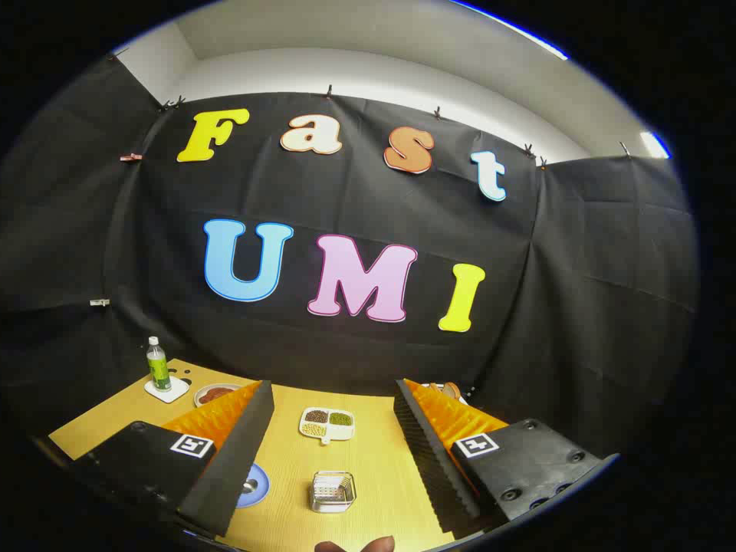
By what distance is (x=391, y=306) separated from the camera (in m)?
0.848

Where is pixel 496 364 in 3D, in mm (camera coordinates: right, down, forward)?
(591, 443, 965)

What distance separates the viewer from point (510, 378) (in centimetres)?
88.2

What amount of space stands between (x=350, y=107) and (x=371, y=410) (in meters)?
1.230

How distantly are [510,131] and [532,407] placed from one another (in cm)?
139.6

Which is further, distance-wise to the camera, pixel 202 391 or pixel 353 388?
pixel 353 388

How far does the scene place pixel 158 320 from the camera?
0.761m

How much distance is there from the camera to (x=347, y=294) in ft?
2.698

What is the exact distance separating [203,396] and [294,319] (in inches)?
17.06

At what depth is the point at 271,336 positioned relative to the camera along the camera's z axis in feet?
2.659

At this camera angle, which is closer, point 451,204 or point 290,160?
point 290,160

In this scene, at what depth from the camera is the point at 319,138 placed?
73.1 centimetres

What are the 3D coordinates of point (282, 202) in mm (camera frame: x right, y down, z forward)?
(-272, -280, 754)

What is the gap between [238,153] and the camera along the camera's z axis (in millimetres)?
705

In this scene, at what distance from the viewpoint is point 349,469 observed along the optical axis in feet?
1.366

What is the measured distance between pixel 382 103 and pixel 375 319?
0.931 m

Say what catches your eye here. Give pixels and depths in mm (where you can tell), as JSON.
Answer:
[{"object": "wooden tabletop", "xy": [379, 468], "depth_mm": 431}, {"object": "white divided dish", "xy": [326, 424], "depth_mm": 588}, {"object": "wire cutlery holder", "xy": [333, 491]}, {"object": "blue-rimmed plate", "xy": [258, 488]}, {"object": "green-labelled bottle", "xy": [157, 367], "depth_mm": 503}]
